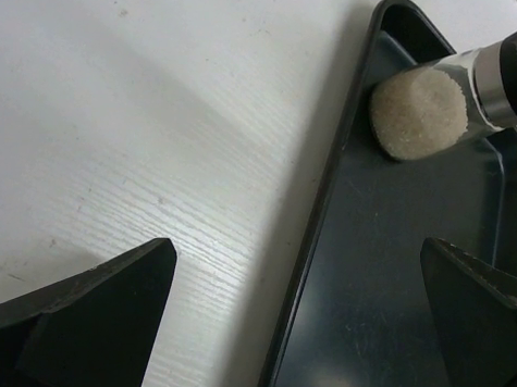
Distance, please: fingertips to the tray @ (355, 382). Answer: 14.3 cm
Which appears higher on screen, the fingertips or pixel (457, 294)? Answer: the fingertips
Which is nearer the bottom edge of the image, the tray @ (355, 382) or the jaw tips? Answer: the tray @ (355, 382)
